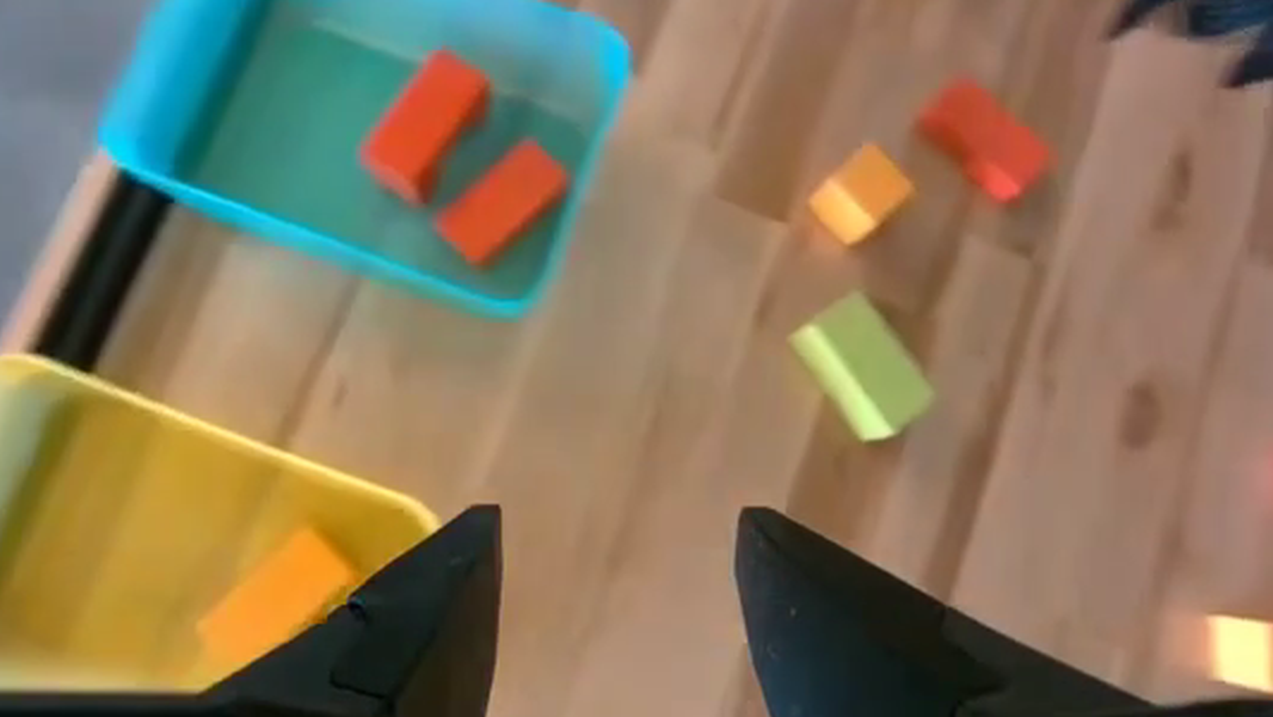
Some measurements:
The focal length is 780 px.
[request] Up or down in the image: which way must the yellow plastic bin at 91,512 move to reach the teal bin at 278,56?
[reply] Up
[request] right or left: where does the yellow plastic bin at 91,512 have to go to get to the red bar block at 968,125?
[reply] Right
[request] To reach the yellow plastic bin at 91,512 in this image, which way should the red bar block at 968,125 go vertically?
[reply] Down
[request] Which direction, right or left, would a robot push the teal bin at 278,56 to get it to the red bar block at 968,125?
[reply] Right
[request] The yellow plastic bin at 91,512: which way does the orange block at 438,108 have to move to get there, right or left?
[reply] Left
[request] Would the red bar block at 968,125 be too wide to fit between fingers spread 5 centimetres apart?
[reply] No
